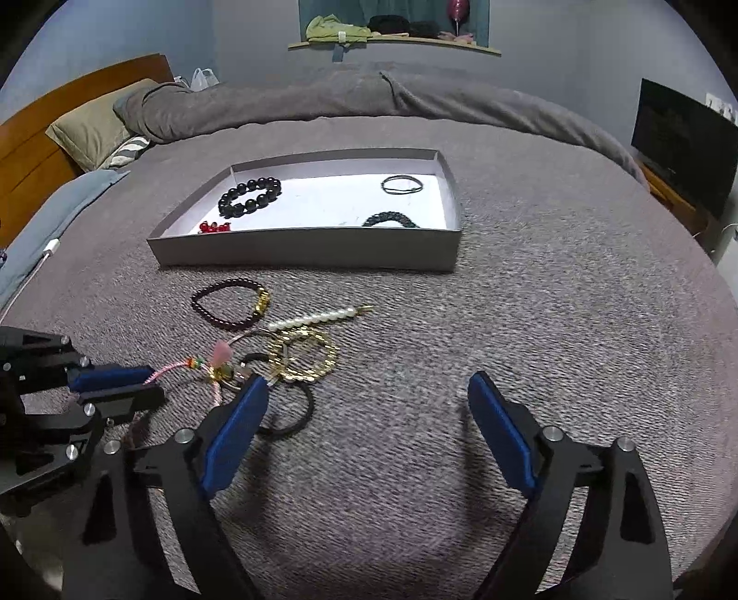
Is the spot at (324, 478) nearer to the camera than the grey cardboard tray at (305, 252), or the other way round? the spot at (324, 478)
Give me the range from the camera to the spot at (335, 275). about 21.0 centimeters
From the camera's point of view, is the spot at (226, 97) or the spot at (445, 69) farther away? the spot at (445, 69)
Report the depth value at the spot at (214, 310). about 19.5 centimeters
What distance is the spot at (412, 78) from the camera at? about 58.3 centimeters
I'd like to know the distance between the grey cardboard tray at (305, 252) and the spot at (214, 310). about 8.3 centimeters
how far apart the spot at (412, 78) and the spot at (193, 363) about 81.2 centimeters
